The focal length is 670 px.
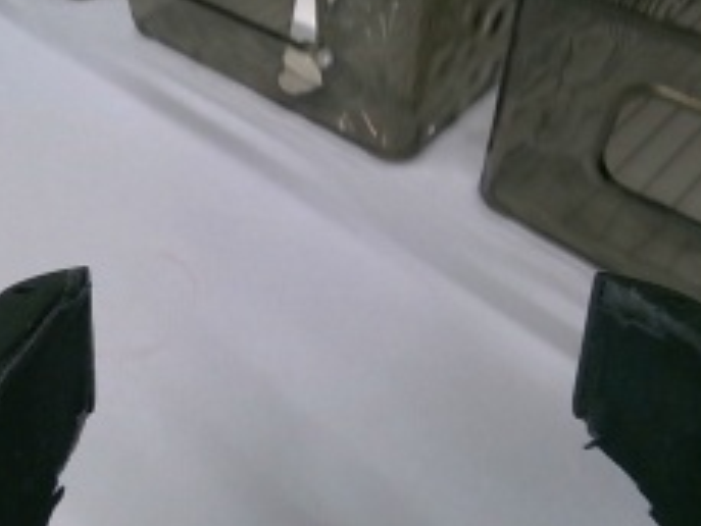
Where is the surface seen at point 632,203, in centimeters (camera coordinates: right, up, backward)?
(7.1, 1.5, -18.0)

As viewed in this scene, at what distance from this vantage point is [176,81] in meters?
0.264

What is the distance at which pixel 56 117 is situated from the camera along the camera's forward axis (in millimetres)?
251

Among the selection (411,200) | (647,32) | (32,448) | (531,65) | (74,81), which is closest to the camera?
(32,448)

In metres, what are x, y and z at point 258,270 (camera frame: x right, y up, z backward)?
(-0.028, -0.002, -0.202)

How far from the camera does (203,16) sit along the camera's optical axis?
0.808 feet

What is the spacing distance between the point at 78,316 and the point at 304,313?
4.34 inches

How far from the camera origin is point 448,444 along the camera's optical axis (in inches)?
6.55

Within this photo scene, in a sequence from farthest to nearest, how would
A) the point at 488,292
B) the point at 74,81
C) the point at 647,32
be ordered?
1. the point at 74,81
2. the point at 488,292
3. the point at 647,32

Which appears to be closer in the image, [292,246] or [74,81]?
[292,246]

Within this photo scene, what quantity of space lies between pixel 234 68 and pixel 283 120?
0.106 feet

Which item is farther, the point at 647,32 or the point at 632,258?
the point at 632,258

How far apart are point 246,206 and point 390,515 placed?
109 mm

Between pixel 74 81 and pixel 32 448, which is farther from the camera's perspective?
pixel 74 81

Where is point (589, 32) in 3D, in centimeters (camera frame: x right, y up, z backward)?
(5.4, 5.3, -15.8)

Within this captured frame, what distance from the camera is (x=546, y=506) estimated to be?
0.158 m

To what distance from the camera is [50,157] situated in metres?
0.236

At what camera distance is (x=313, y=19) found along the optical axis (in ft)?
0.692

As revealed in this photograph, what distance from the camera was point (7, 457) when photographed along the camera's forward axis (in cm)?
6.5

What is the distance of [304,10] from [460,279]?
0.320ft

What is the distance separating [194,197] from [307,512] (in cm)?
11.3

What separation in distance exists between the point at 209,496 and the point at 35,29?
0.243m

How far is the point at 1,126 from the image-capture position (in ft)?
0.813
